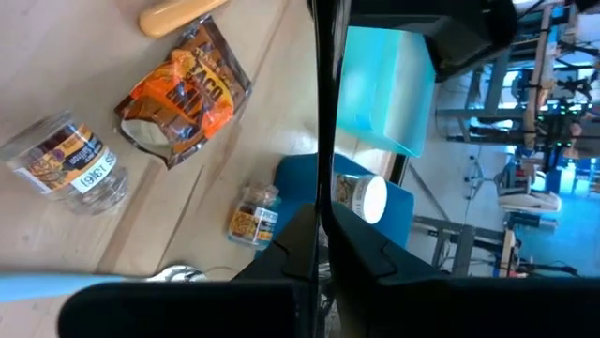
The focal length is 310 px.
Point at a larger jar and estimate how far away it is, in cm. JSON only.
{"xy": [69, 164], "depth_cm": 16.0}
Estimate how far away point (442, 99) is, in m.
3.294
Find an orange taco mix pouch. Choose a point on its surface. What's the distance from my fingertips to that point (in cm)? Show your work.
Where the fingertips would meet: pixel (328, 219), depth ≈ 10.9 cm
Orange taco mix pouch: pixel (183, 94), depth ≈ 22.8 cm
Ahead = object depth − fingertip depth = 22.8 − 10.9 = 11.9 cm
Right of the fingertips ≈ -9.7 cm
Down from the fingertips ≈ -7.3 cm
Total distance = √(ahead² + right² + down²) = √(11.9² + (-9.7)² + (-7.3)²) = 17.0 cm
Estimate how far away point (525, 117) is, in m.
2.927
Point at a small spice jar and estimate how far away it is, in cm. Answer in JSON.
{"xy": [253, 215], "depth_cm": 27.3}
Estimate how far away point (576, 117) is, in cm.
300.3
